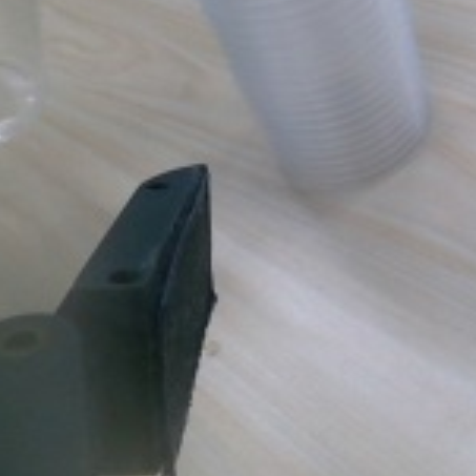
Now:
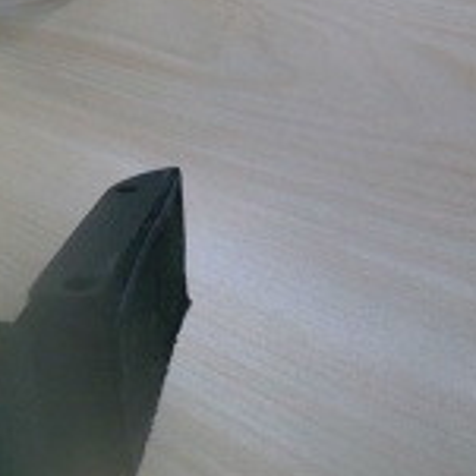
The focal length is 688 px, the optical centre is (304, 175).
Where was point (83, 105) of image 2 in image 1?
[404, 303]
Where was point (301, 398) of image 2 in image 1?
out of view
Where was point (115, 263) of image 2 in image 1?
on the gripper
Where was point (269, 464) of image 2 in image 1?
out of view
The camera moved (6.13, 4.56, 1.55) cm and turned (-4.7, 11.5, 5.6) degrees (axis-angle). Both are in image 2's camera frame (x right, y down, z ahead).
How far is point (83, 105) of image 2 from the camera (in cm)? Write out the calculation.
Match in image 1: (404, 303)
Lens distortion: small
With the camera's turn undone = (404, 303) rotated by (4.7, -11.5, -5.6) degrees = (274, 241)
Parallax in x = 274 − 83 = 191 px
Pixels from centre = 274 − 304 = -30 px
Depth = (focal length × move right − pixels from centre × move ahead) / parallax = (688 × 6.13 − (-30) × 1.55) / 191 = (4217.44 − (-46.5)) / 191 = 4263.94 / 191 = 22.3 cm
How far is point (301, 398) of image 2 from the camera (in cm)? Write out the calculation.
Match in image 1: out of view, so can't triangulate
Depth by eye ≈ 15.3 cm
